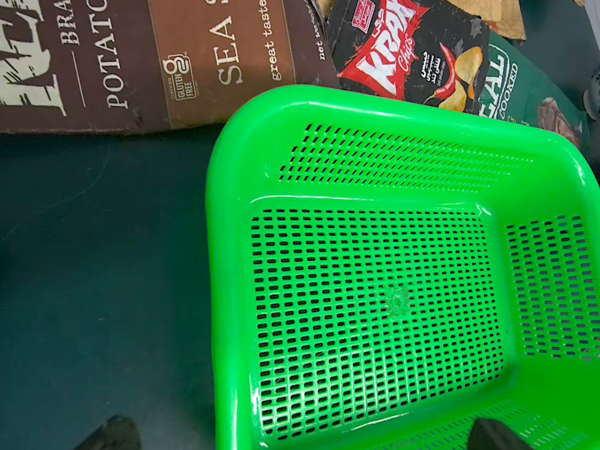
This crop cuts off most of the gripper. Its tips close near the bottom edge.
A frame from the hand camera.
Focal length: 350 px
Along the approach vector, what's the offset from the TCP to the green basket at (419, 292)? Approximately 21.5 cm.
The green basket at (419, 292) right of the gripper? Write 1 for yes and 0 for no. 1
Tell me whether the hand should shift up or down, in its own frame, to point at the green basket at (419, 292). Down.
